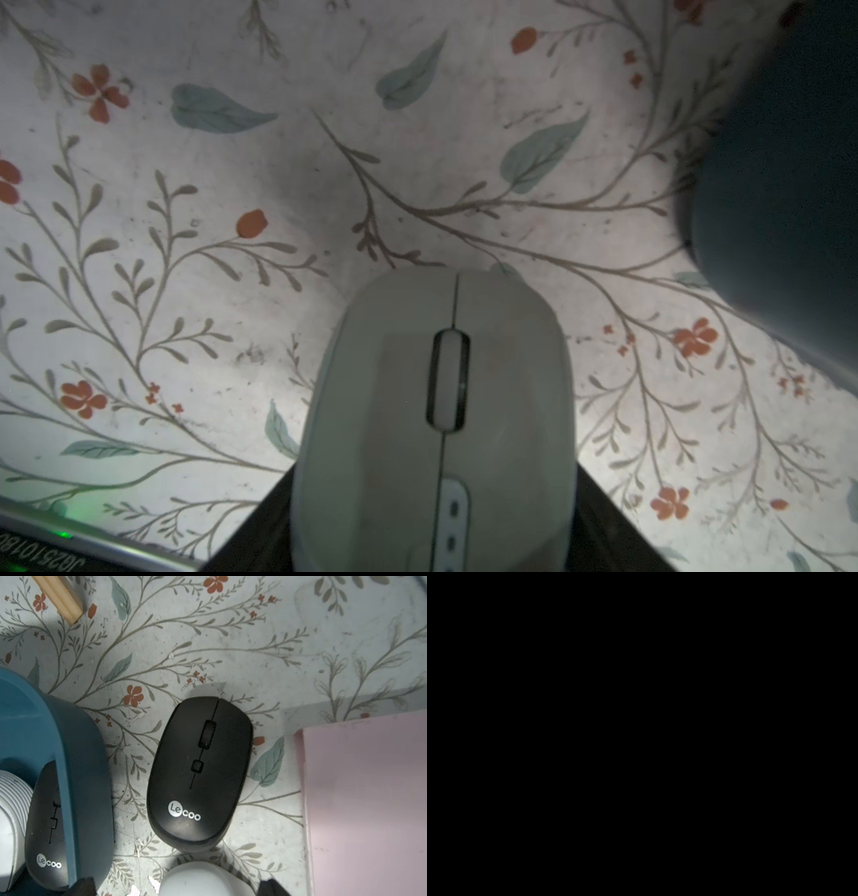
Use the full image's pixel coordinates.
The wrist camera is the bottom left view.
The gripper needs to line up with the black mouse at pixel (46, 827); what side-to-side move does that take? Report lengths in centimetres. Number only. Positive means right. -9.5
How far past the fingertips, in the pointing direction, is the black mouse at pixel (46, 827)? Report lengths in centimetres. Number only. 6.5
